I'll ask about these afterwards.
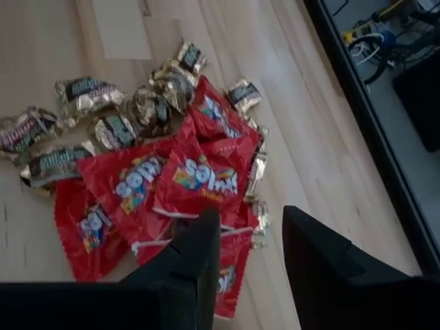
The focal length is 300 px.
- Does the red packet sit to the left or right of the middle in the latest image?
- left
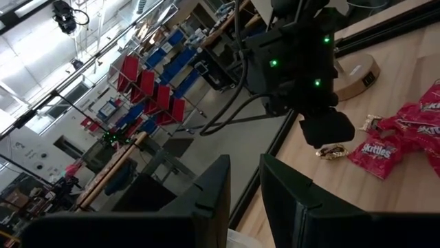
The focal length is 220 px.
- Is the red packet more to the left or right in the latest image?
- right
